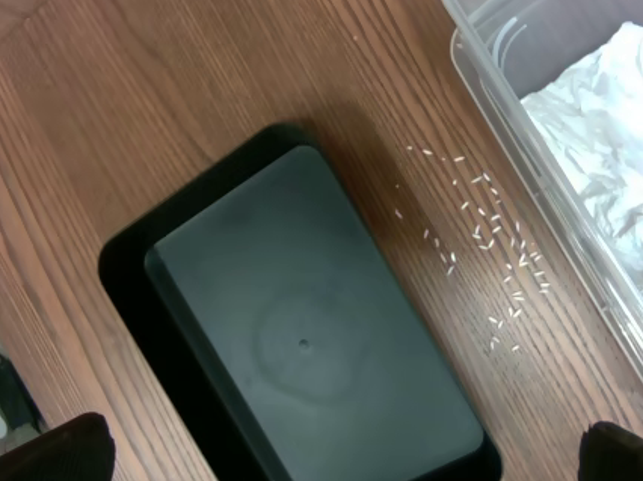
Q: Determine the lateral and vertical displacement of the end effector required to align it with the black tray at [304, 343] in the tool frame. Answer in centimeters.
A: left: 3.3, down: 13.7
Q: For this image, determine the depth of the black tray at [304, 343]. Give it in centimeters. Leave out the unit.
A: 36.2
